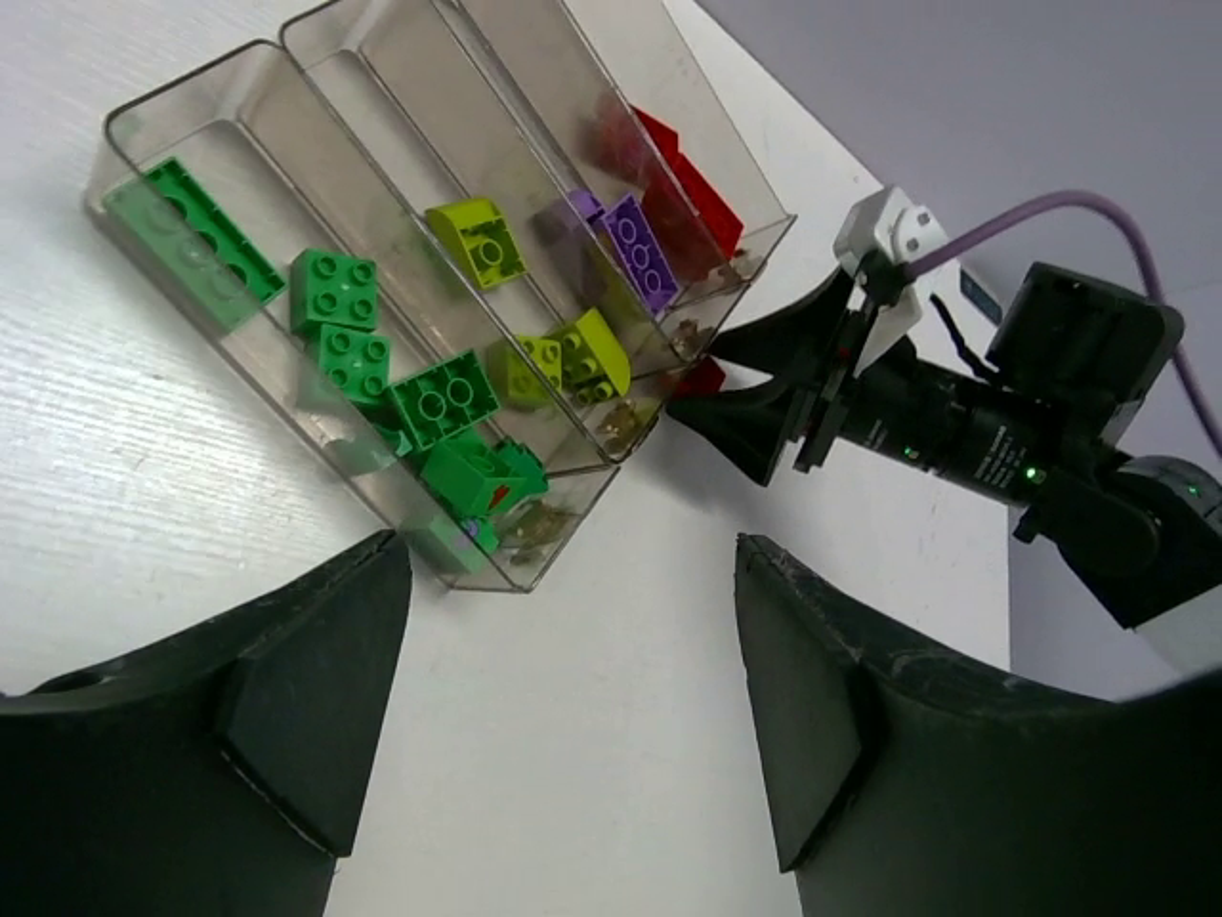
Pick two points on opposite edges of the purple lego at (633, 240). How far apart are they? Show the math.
Actual size ≈ 6.2 cm
Endpoints: (616, 205), (665, 304)
Size in the image = √((665 - 616)² + (304 - 205)²) = 110 px
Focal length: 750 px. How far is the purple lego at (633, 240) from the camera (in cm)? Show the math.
Distance = focal length × actual size / size in the image = 750 × 6.2 / 110 = 42.3 cm
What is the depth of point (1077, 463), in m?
0.36
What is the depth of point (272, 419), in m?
0.32
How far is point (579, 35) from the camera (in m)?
0.39
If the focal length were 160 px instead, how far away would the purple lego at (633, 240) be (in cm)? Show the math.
Distance = focal length × actual size / size in the image = 160 × 6.2 / 110 = 9.0 cm
